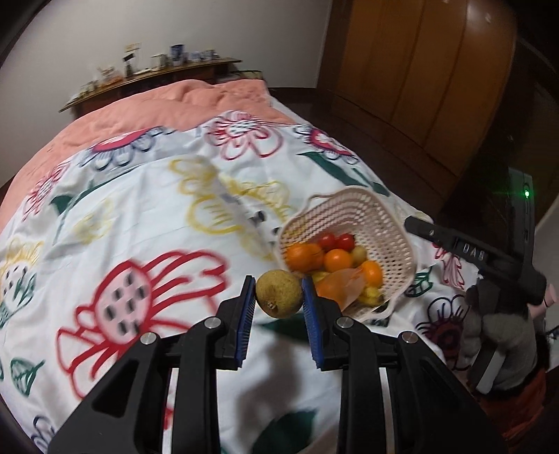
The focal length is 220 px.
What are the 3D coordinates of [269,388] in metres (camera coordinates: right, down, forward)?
(-0.006, 0.107, 0.115)

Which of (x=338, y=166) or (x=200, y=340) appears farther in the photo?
(x=338, y=166)

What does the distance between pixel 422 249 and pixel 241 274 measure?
32.5cm

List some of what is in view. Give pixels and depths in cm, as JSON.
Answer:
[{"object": "orange plastic bag", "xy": [344, 283], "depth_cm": 22.4}, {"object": "flowered white bedspread", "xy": [140, 217], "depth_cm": 20.5}, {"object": "wooden headboard shelf", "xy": [147, 75], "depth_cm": 138.3}, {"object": "cream lattice basket", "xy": [381, 224], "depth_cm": 29.4}, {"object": "wooden wardrobe", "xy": [419, 70], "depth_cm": 101.7}, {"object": "brown kiwi", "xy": [280, 293], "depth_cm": 10.6}]

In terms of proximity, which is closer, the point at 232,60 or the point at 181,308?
the point at 181,308

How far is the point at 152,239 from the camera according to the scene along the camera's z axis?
19.1 cm

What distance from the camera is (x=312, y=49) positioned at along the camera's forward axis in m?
2.303

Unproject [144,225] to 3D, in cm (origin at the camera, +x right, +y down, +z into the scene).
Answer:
(-14.3, -0.4, 19.9)

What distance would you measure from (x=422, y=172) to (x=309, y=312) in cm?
183.1

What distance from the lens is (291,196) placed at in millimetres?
368

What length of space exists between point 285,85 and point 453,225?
2804mm

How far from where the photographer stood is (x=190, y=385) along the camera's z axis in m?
0.047

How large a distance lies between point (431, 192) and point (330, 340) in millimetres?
1829

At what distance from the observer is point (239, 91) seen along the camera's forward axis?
3.319 feet

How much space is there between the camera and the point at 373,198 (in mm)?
281

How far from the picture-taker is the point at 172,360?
0.062m

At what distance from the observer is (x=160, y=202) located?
0.221 meters
